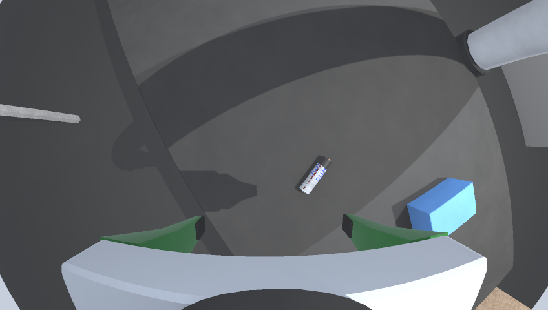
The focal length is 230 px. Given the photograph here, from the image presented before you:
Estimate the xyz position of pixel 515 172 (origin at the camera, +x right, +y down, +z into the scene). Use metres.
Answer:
(2.122, 0.151, 1.177)

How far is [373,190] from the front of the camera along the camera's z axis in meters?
0.287

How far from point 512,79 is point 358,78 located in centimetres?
213.3

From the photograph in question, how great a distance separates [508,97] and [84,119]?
3.278m

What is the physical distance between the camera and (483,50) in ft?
0.754

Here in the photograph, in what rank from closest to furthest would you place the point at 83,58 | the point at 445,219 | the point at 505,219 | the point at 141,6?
the point at 445,219 < the point at 141,6 < the point at 505,219 < the point at 83,58

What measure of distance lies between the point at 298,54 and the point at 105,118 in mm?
1382

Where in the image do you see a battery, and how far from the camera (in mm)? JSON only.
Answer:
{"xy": [315, 175], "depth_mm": 271}

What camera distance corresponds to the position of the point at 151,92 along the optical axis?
10.96 inches

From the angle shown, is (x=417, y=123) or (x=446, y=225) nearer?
(x=446, y=225)

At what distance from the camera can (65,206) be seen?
1146 millimetres

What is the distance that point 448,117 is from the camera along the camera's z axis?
0.284 meters

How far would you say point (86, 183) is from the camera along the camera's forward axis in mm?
1142

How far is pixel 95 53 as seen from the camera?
1.111 m

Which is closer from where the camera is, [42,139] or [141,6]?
[141,6]

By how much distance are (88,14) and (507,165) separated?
3589mm

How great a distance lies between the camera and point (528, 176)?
1.183m

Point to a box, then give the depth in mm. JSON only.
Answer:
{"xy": [443, 206], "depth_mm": 231}

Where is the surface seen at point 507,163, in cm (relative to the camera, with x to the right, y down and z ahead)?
(194.8, 7.3, 117.2)
